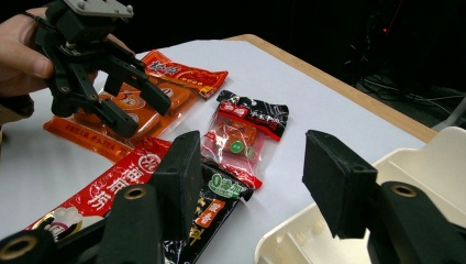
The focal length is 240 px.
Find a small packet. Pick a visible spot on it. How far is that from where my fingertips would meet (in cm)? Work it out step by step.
Where the fingertips would meet: at (251, 146), depth ≈ 11.2 cm
Small packet: at (250, 120), depth ≈ 34.9 cm
Ahead = object depth - fingertip depth = 34.9 - 11.2 = 23.7 cm
Right of the fingertips ≈ 1.7 cm
Down from the fingertips ≈ -2.3 cm
Straight-line distance = √(ahead² + right² + down²) = √(23.7² + 1.7² + (-2.3)²) = 23.9 cm
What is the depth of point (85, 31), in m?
0.215
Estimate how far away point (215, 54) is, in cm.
54.6
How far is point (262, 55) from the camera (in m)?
0.550
